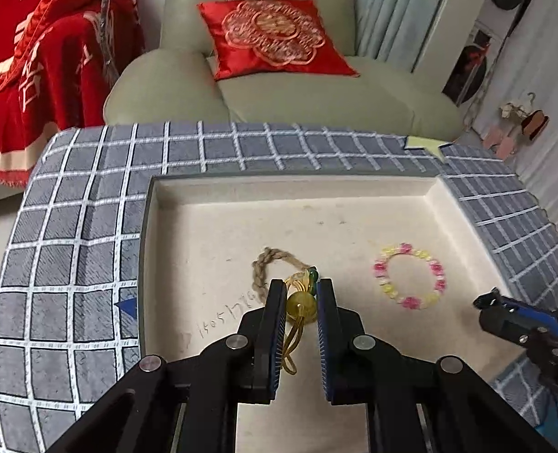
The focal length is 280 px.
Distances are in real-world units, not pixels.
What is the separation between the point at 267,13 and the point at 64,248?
2.720 feet

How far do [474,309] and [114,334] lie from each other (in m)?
0.295

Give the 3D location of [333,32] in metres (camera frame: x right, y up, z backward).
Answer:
(0.203, 0.774, -0.915)

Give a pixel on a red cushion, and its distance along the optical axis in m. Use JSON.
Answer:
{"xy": [274, 34], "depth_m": 0.659}

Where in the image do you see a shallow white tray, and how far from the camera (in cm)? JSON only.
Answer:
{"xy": [446, 200], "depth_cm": 26.7}

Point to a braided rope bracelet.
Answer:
(260, 269)

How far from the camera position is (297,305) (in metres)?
0.127

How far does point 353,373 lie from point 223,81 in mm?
712

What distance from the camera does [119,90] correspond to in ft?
1.483

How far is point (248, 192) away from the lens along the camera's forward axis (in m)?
0.234

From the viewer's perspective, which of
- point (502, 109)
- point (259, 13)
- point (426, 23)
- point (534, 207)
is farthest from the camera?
point (502, 109)

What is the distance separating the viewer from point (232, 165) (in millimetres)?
279

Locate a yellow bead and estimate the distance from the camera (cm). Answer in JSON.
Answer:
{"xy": [299, 308], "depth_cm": 12.6}

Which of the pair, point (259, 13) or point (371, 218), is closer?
point (371, 218)

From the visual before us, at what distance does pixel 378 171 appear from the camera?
25.8 cm

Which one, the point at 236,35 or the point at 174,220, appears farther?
the point at 236,35

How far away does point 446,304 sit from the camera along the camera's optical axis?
208mm

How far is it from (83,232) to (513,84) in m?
2.575

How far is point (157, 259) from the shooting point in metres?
0.188

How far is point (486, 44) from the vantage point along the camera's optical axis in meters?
1.180

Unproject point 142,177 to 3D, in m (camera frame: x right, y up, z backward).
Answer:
(-0.132, 0.046, -0.246)
